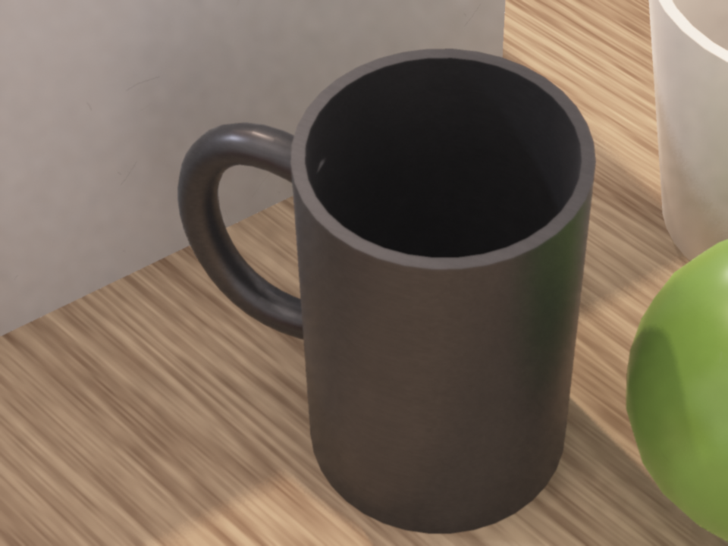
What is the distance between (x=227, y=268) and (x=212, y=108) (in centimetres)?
4.8

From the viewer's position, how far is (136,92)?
463 millimetres

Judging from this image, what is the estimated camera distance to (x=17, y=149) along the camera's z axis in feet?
1.486

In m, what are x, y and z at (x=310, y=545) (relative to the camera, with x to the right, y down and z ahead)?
(-0.013, 0.067, 0.452)

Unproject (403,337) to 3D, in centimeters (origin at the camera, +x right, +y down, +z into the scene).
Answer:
(0.8, 1.4, 39.5)

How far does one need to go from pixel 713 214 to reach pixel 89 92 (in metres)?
0.164

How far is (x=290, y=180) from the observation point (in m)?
0.419

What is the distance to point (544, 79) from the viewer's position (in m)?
0.411

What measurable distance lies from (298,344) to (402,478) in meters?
0.068

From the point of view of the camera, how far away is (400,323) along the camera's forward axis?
392 mm

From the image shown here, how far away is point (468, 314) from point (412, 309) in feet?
0.039

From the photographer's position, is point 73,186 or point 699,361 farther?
point 73,186

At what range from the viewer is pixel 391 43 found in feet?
1.661

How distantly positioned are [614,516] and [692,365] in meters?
0.061

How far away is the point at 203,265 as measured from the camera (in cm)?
46.0

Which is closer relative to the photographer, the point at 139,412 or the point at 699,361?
the point at 699,361

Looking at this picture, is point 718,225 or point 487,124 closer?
point 487,124

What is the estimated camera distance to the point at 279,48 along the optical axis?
48.2cm

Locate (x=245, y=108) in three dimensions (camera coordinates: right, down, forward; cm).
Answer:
(-3.1, -4.4, 49.0)

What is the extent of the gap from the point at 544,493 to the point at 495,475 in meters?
0.027

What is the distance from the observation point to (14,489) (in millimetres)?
464
